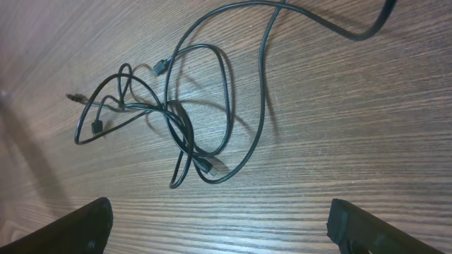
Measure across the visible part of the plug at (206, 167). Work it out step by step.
Physical size ≈ 2.7 cm
Edge pixels: (195, 158), (215, 174)
Size in pixels = √((215 - 195)² + (174 - 158)²) = 26 px
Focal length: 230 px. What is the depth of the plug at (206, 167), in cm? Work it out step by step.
Depth = focal length × physical size / size in pixels = 230 × 2.7 / 26 = 23.9 cm
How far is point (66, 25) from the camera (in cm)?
36.1
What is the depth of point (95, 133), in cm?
33.2
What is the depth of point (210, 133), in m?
0.23
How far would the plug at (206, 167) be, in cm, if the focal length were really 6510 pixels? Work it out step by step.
Depth = focal length × physical size / size in pixels = 6510 × 2.7 / 26 = 676.0 cm
